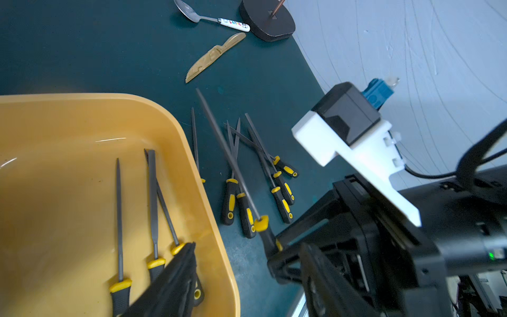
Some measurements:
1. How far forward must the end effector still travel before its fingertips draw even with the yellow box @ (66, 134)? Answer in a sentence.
The approach depth from the fingertips to the yellow box is about 0.098 m.
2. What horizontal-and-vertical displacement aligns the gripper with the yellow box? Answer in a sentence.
The gripper is lined up with the yellow box once it moves 0.178 m to the left and 0.027 m up.
